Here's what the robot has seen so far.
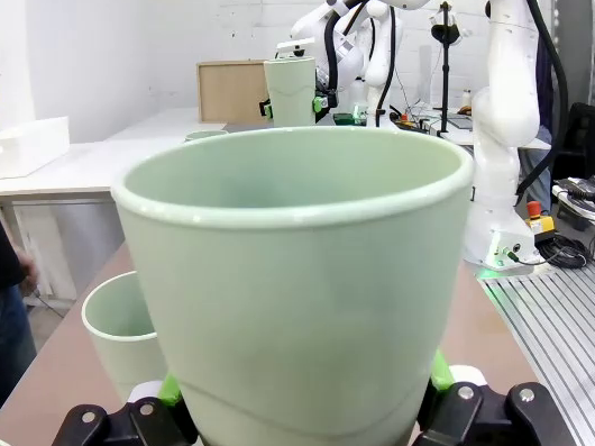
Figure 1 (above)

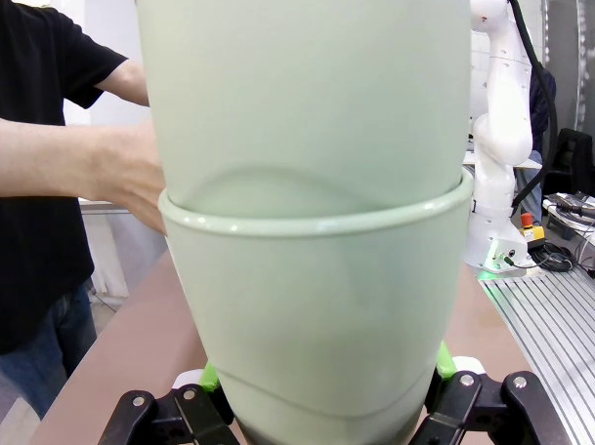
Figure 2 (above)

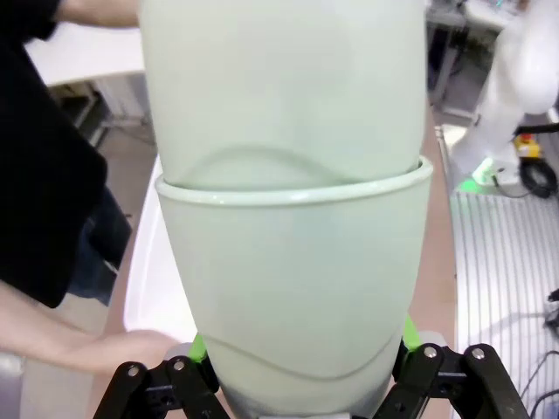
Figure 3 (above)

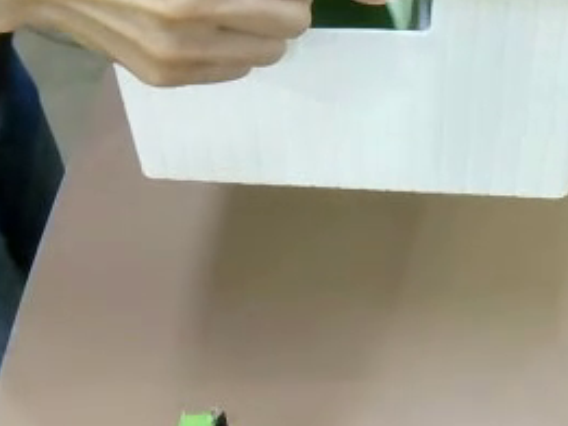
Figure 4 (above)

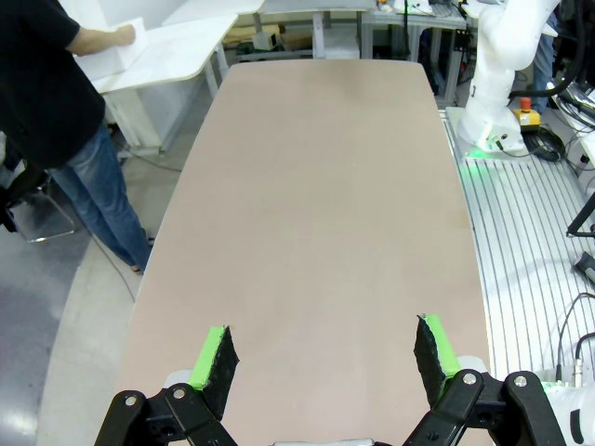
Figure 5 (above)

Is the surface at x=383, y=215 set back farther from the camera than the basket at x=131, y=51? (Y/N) N
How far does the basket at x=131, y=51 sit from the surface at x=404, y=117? 113.7 cm
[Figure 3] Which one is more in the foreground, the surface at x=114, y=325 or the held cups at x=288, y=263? The held cups at x=288, y=263
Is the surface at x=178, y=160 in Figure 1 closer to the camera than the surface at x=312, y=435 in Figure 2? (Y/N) N
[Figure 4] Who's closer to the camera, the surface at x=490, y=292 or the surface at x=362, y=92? The surface at x=362, y=92
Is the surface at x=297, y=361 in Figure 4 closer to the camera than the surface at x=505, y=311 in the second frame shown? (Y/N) Y
